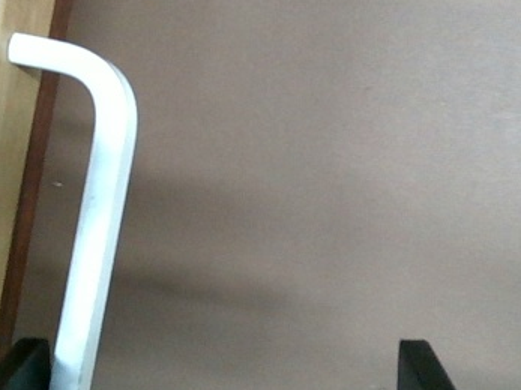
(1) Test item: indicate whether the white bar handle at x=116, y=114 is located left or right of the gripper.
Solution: In this image, the white bar handle at x=116, y=114 sits on the gripper's left.
